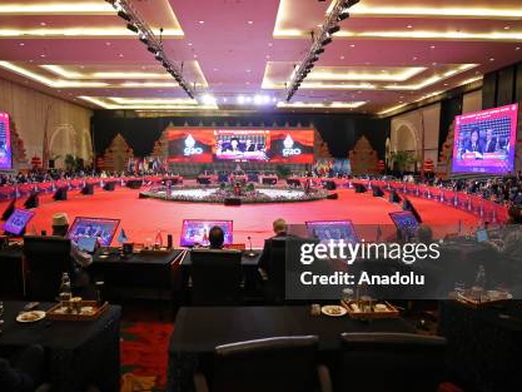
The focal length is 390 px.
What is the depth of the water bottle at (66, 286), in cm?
262.3
